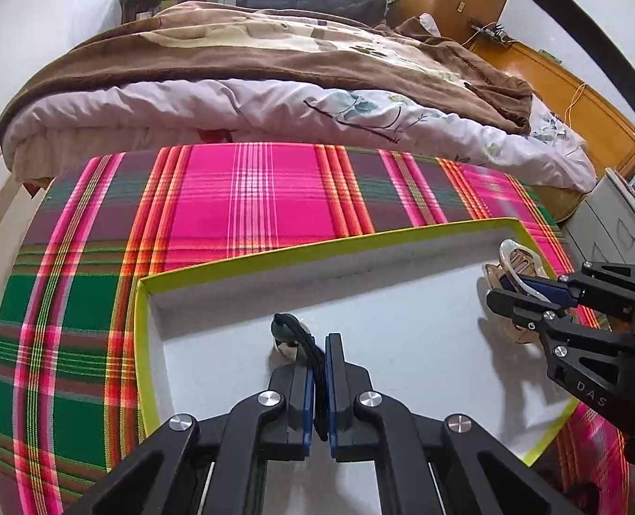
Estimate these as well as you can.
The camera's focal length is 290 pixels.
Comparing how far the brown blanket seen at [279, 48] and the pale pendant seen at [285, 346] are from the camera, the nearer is the pale pendant.
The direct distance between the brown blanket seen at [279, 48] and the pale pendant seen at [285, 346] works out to 77.7 cm.
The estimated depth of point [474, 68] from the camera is 105.7 cm.
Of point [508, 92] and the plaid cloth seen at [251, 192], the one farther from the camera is point [508, 92].
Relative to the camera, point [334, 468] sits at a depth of 10.8 cm.
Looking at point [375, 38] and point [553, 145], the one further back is point [375, 38].
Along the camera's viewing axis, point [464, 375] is 14.8 cm out.
